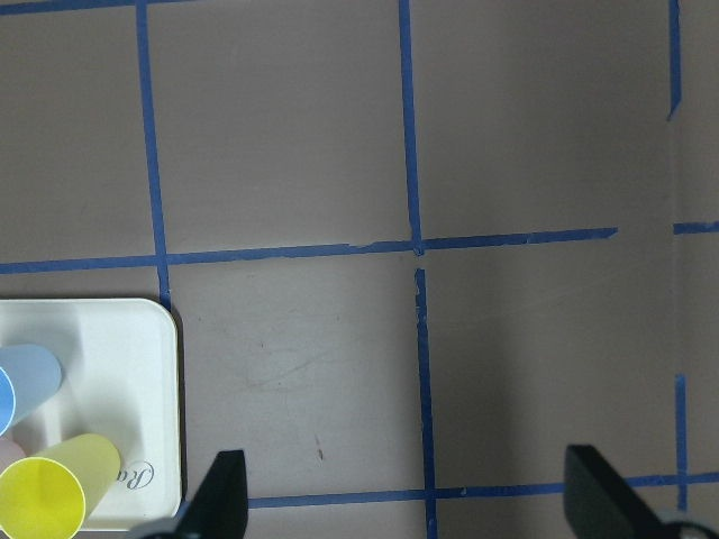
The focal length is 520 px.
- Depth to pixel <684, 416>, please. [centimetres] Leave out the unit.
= 49.5
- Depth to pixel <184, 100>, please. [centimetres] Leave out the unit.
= 48.0
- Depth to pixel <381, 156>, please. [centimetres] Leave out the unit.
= 48.2
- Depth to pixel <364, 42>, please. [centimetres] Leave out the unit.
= 47.5
